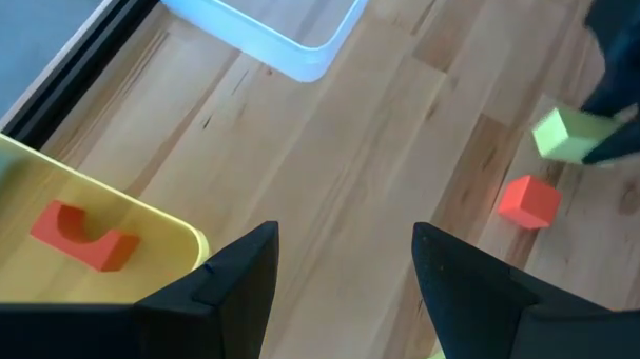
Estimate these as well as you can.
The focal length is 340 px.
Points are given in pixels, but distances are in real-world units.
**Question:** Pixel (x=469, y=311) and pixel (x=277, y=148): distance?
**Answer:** About 24.0 cm.

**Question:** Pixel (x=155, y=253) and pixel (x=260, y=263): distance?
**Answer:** About 22.8 cm.

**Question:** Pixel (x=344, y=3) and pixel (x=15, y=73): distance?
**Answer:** About 30.0 cm.

